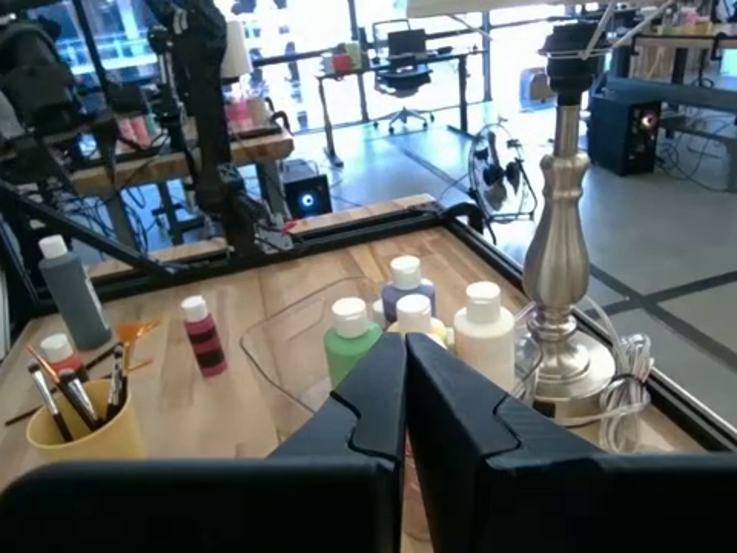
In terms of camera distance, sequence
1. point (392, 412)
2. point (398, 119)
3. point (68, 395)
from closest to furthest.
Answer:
1. point (392, 412)
2. point (68, 395)
3. point (398, 119)

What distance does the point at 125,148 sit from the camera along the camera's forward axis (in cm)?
174.5

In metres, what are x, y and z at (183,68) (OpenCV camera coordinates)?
(-0.275, -0.310, 0.739)

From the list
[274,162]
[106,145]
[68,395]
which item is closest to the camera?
[68,395]

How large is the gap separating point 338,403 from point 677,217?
10.285ft

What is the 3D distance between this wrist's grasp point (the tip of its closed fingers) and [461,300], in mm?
601

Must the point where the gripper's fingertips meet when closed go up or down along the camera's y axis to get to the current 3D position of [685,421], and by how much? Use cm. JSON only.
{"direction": "down", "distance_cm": 10.9}

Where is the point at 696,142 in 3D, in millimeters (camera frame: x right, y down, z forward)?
(2102, -861, 3192)

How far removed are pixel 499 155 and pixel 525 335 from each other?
2.306m

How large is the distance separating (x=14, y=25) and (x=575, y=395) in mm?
694

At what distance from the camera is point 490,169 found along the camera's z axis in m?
2.564

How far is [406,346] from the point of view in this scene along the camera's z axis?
0.322ft

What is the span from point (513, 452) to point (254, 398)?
54.2cm

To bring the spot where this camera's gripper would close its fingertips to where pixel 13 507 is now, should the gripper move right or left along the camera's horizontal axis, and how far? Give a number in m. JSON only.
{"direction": "left", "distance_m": 0.034}

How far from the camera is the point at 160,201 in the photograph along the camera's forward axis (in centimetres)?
219.4

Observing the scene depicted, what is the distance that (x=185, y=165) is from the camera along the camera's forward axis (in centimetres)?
165.6

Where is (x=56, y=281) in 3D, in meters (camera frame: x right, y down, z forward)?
(-0.409, 0.007, 0.649)

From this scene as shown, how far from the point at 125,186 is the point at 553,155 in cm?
151.8

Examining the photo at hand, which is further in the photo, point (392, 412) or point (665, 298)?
point (665, 298)

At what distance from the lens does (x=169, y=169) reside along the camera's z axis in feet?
5.397

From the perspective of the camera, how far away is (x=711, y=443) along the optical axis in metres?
0.415

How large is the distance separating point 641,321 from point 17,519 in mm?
2202

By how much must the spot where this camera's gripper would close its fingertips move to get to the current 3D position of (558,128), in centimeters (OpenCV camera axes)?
(14.3, -13.8, 29.5)

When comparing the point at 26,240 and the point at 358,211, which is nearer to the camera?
the point at 26,240

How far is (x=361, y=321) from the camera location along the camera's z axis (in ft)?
1.292

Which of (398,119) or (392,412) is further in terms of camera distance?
(398,119)

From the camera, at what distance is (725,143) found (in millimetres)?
2847
